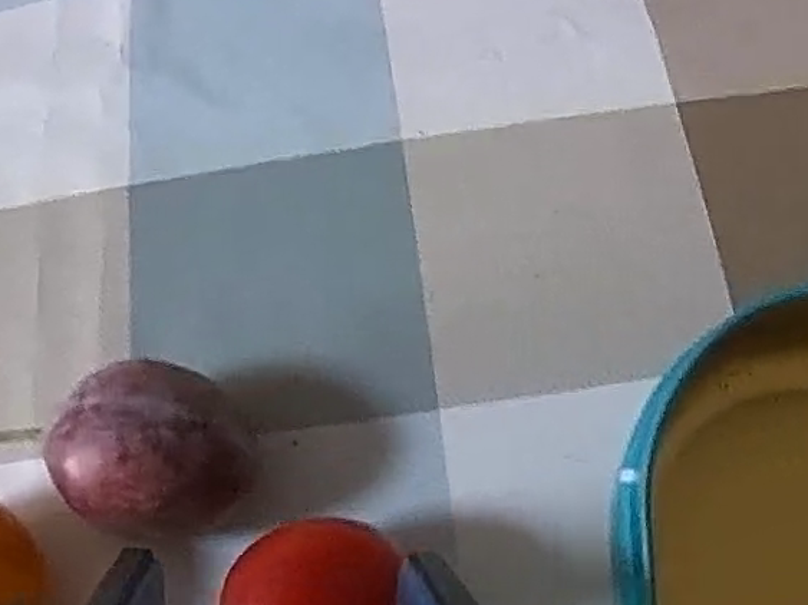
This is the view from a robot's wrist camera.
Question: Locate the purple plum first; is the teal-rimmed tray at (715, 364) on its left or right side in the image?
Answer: right

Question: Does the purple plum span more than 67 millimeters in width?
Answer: no

